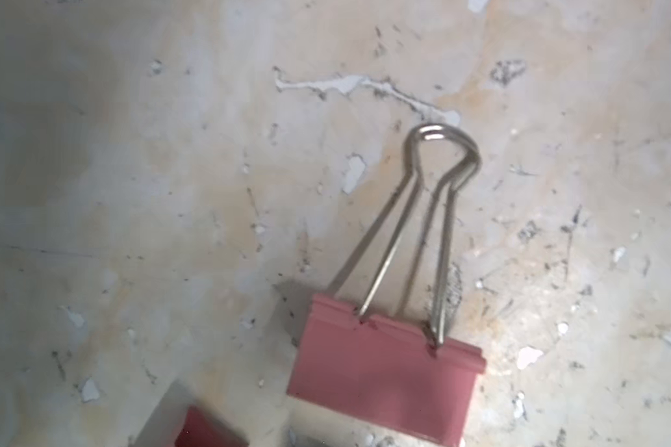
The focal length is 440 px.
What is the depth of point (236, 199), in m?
0.134
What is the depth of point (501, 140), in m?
0.127
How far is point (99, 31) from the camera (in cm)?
13.0
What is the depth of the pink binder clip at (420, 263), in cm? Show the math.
Real size: about 8.2 cm
Edge pixels: (371, 421), (462, 132)
Size in pixels = sqrt((462 - 371)^2 + (421 - 132)^2) = 303 px
Distance from the camera = focal length * real size / size in pixels = 440 * 8.2 / 303 = 11.9 cm
